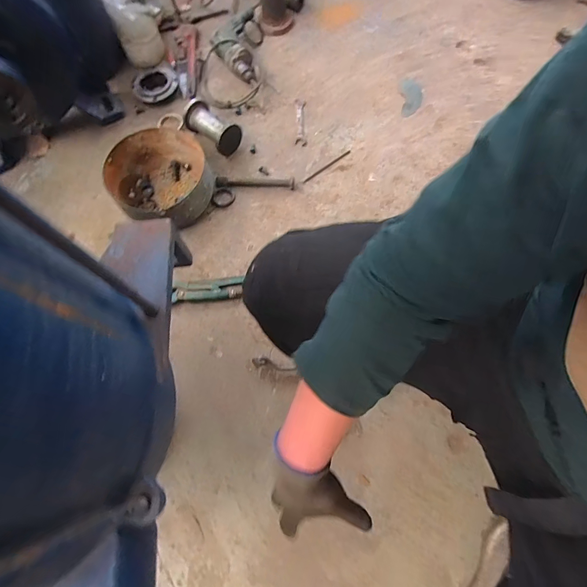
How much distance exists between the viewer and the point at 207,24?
3.828 ft

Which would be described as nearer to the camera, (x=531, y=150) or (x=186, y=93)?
(x=531, y=150)

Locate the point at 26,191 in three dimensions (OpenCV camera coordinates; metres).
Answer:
(-0.752, -0.287, 0.993)

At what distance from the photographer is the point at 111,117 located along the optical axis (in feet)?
3.422

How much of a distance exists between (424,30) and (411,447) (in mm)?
1257

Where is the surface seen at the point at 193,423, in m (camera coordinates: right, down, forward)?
(-0.222, 0.287, 0.780)

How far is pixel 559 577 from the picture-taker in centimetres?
33.0

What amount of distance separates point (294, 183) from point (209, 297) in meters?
0.390

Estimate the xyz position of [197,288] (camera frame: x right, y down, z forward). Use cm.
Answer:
(-23.7, -1.2, 86.8)

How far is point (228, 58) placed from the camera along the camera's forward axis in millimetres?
1089

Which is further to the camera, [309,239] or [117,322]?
[309,239]

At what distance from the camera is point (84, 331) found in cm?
29.9

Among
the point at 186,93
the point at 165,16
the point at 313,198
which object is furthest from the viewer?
the point at 165,16

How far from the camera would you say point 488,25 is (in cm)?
113.5

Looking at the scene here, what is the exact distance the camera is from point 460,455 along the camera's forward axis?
733 millimetres

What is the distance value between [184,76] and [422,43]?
77.1 centimetres

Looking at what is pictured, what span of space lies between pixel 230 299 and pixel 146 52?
859mm

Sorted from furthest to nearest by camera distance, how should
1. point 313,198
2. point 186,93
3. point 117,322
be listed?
point 186,93
point 313,198
point 117,322

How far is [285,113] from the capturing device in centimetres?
106.6

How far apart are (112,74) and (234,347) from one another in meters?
0.926

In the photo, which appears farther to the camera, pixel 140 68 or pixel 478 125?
pixel 140 68

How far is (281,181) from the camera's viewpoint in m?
0.973

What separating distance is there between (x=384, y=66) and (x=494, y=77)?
1.080 ft
